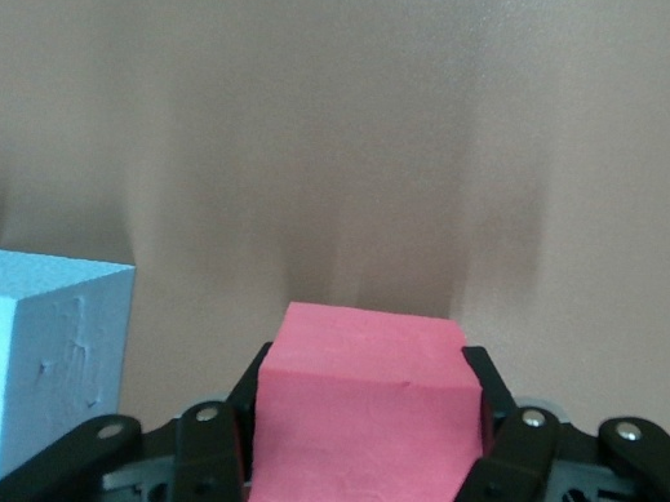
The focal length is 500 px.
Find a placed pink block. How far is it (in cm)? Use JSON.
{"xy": [369, 395], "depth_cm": 11.9}
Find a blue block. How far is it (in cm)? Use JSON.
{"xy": [60, 311], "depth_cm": 15.3}
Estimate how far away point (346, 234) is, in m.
0.19
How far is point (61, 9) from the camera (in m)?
0.19
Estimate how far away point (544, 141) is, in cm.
19.2
